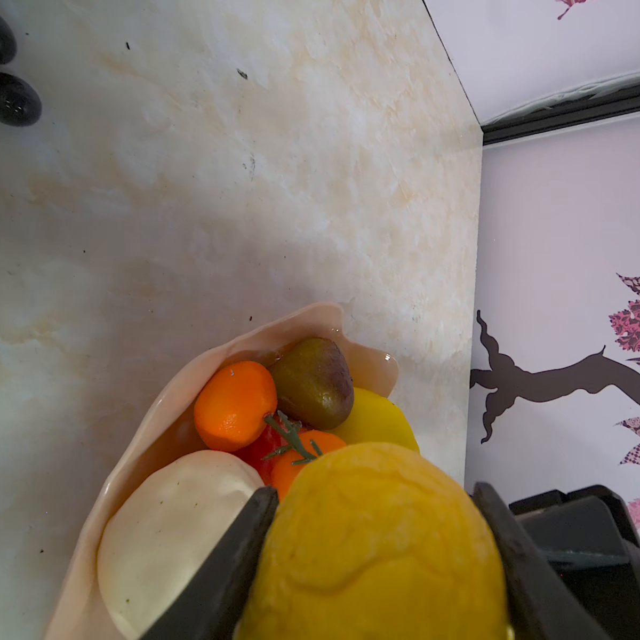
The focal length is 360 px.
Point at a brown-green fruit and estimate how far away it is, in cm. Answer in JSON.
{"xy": [311, 376], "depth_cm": 20.9}
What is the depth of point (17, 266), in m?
0.153
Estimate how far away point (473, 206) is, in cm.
70.1
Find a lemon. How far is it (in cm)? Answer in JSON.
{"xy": [379, 556], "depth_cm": 6.7}
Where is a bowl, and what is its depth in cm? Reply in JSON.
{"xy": [308, 323], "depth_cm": 21.8}
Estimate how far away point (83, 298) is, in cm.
17.3
